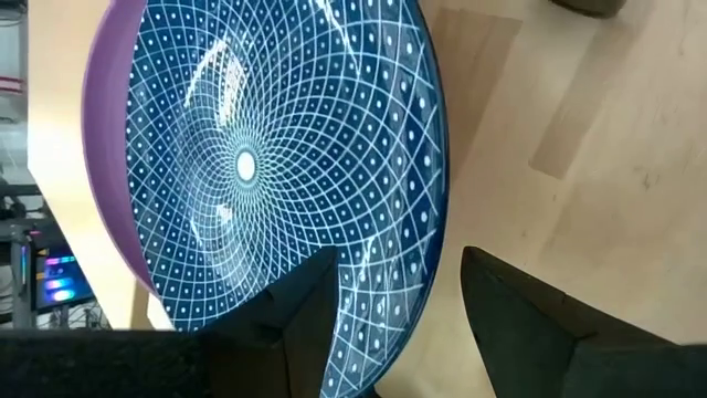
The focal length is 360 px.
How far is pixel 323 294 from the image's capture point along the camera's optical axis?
0.273ft

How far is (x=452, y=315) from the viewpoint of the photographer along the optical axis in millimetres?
189

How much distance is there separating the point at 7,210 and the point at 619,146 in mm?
3287

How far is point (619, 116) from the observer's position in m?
0.14

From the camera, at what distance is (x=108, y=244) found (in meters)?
0.55

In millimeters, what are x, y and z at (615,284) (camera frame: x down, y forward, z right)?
(33, 142, 104)

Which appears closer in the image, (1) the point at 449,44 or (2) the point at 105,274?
(1) the point at 449,44

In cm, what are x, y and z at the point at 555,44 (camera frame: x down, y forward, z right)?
(-6.7, 15.0, 8.4)

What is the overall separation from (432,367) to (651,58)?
6.85 inches

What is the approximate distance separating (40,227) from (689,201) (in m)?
2.95

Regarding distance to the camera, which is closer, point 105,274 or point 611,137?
point 611,137

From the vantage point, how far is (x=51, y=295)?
2269 millimetres

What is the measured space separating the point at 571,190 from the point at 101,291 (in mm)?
707

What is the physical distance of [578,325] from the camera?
6.0cm

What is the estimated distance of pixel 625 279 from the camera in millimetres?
140

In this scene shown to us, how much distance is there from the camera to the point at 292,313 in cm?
6.5

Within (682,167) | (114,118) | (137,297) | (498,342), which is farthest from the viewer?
(137,297)

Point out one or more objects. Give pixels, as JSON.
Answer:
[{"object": "blue patterned plate", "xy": [288, 166]}, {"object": "purple plate", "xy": [105, 178]}]
